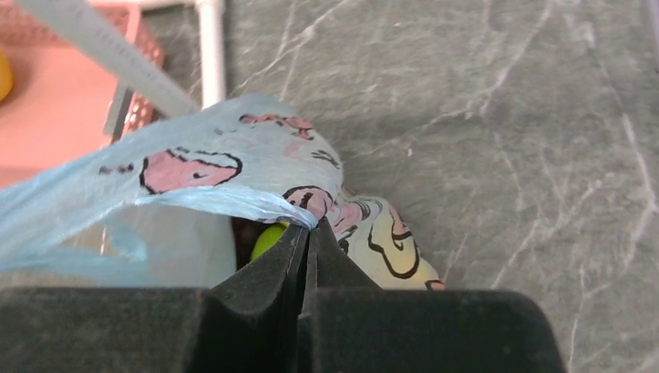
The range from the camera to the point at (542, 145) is 40.5 cm.
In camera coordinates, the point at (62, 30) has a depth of 21.4 cm.
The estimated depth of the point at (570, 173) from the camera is 39.6 cm.
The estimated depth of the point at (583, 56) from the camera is 41.9 cm.
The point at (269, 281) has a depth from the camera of 8.4 cm.
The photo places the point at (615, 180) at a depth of 39.0 cm.
